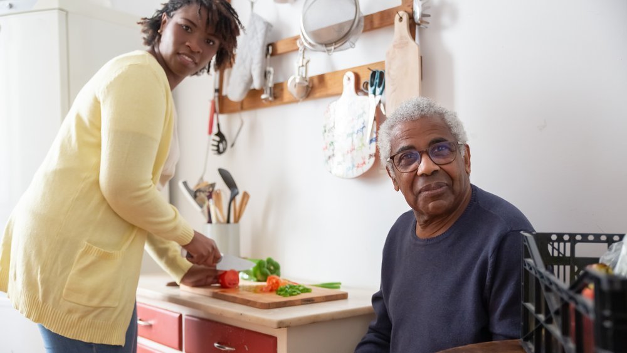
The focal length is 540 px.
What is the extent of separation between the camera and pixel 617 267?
2.21 ft

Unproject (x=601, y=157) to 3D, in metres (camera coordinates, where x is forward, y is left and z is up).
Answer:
(1.16, -0.62, 0.04)

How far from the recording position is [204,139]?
7.57 feet

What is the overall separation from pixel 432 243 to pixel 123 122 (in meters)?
0.72

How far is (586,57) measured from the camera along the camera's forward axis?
46.7 inches

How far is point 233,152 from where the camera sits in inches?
85.7

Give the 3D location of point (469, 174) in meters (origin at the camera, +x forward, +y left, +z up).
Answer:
(1.29, -0.38, 0.01)

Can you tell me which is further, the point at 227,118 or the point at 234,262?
the point at 227,118

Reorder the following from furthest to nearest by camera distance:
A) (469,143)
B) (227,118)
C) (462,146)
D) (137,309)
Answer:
(227,118) → (137,309) → (469,143) → (462,146)

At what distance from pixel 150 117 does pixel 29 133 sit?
107cm

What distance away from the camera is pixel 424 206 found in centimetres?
115

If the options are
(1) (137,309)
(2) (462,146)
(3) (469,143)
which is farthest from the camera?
(1) (137,309)

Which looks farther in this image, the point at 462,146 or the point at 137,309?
the point at 137,309

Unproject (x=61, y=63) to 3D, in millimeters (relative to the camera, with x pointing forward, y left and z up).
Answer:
(2004, 939, 420)

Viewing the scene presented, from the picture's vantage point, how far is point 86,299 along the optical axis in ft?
3.82

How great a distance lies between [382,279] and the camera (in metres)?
1.32

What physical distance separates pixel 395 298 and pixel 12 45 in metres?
1.73

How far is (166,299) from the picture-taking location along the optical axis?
1547 millimetres

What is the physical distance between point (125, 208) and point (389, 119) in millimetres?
629

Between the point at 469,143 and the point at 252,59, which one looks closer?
the point at 469,143

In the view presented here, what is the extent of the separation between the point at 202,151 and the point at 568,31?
155 cm

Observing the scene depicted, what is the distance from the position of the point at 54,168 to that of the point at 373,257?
934 millimetres

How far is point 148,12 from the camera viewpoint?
8.36 ft
